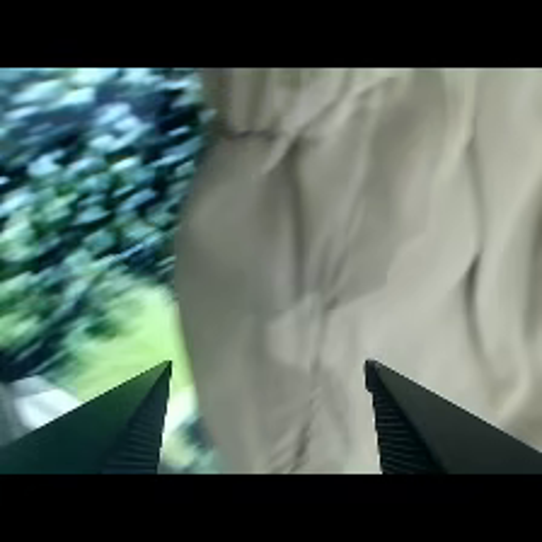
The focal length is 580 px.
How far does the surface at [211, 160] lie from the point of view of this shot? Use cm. 21.4 centimeters
